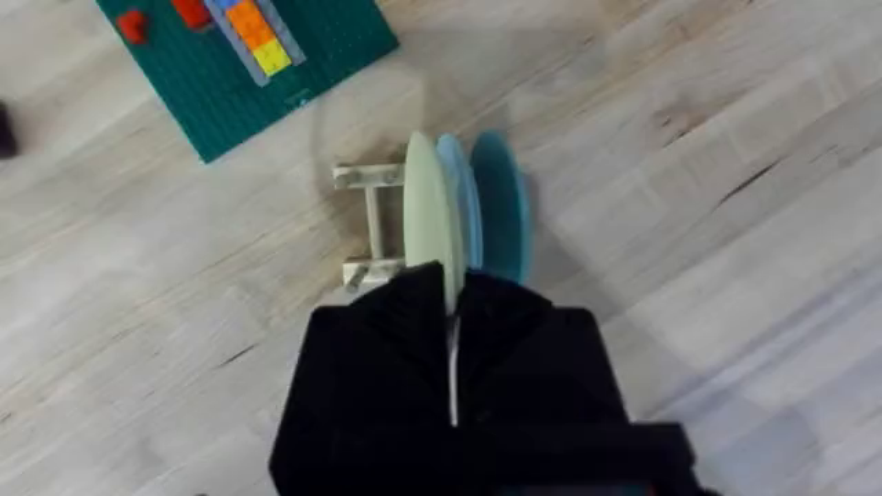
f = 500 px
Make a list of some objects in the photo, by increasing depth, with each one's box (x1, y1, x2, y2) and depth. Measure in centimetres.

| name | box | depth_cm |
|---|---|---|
| light blue plate | [471, 132, 532, 284] | 26.0 |
| orange lego brick | [237, 18, 276, 51] | 28.1 |
| yellow lego brick | [252, 37, 292, 77] | 28.4 |
| gray lego piece | [255, 0, 306, 66] | 28.4 |
| gray lego piece | [204, 0, 270, 87] | 28.6 |
| orange lego brick | [117, 10, 147, 44] | 33.0 |
| black plastic object | [0, 102, 18, 158] | 34.5 |
| green lego baseplate | [96, 0, 398, 163] | 34.6 |

